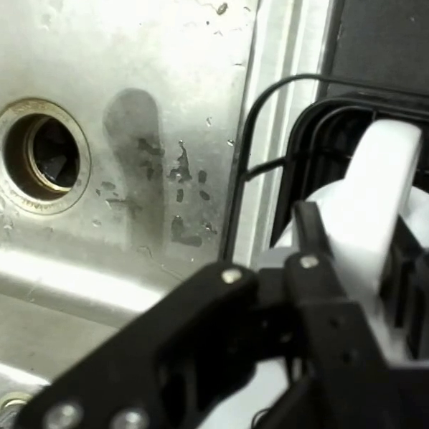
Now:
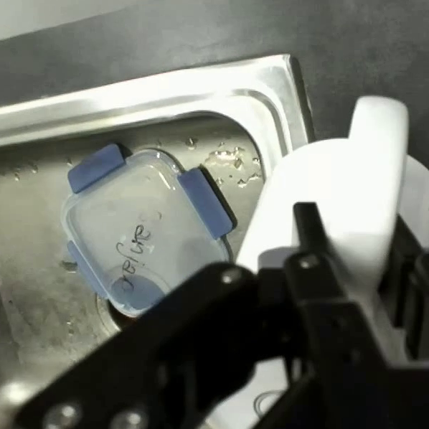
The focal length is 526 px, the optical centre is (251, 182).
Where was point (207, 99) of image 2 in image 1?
out of view
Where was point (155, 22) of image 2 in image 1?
out of view
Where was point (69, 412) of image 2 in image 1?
on the gripper
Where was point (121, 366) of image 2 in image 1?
on the gripper
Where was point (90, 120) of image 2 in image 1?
out of view
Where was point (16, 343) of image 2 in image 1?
out of view
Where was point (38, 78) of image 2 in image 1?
out of view
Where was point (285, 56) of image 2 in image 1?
out of view
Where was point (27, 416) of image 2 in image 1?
on the gripper
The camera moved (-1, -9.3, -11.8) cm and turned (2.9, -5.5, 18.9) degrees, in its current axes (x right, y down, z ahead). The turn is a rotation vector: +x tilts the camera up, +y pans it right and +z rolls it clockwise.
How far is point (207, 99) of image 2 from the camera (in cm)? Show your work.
Same point in image 1: out of view, so can't triangulate
Depth ≈ 41.5 cm
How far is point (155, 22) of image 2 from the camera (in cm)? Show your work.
Same point in image 1: out of view, so can't triangulate
Depth ≈ 41.8 cm
